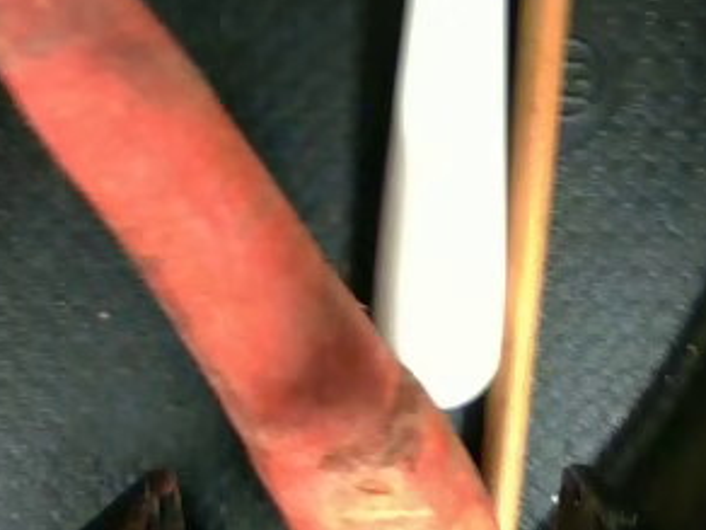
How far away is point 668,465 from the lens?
0.15 metres

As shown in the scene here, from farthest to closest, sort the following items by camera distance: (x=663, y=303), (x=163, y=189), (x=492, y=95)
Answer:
(x=663, y=303), (x=492, y=95), (x=163, y=189)

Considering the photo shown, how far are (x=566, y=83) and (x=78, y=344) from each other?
98mm

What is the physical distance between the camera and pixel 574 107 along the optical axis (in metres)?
0.14

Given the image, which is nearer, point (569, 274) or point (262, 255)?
point (262, 255)

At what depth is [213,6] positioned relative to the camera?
0.13 metres

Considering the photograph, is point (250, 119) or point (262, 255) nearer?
point (262, 255)

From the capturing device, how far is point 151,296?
13.9 centimetres

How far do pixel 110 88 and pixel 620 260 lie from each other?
0.10 m

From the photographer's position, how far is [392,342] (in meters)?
0.14

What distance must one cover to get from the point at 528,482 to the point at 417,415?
0.181 feet

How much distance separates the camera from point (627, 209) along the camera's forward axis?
0.14 metres

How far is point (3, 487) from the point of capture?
14.4 cm

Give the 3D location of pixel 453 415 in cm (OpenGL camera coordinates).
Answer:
(1.9, -2.8, -14.8)

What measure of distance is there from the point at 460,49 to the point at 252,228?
0.161ft

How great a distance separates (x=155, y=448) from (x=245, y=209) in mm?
62

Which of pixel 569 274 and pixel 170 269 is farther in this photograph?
pixel 569 274

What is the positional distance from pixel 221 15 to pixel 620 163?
0.249 feet

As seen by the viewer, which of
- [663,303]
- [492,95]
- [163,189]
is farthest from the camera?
[663,303]

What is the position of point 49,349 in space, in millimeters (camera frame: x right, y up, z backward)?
(-53, -15, -139)

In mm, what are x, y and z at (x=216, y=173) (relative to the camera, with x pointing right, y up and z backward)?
(-18, 12, -102)

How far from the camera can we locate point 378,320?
0.461 ft

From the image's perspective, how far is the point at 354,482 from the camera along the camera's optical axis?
110mm
